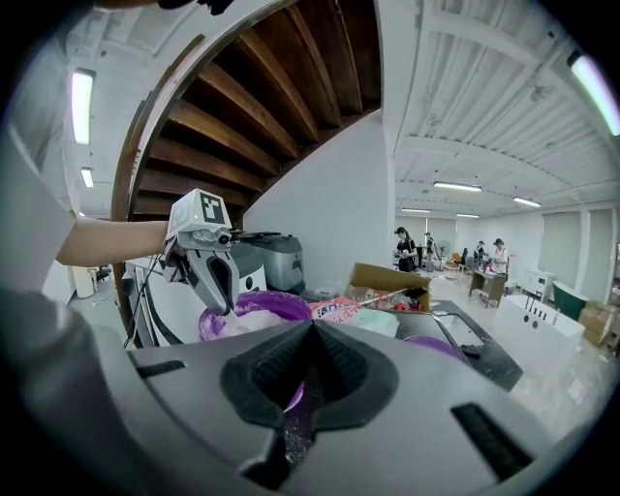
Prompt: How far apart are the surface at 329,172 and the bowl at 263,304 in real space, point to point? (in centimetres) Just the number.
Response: 146.5

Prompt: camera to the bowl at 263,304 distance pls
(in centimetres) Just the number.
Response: 27.5

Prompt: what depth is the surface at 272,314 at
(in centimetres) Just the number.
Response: 27.3

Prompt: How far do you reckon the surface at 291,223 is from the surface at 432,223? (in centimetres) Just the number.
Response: 515.2

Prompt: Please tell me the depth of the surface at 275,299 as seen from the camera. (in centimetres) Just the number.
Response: 27.7

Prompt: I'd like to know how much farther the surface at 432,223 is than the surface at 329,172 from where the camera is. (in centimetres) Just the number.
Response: 283.2

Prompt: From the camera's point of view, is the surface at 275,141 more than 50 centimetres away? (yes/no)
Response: yes

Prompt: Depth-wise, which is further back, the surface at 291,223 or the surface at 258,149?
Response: surface at 291,223

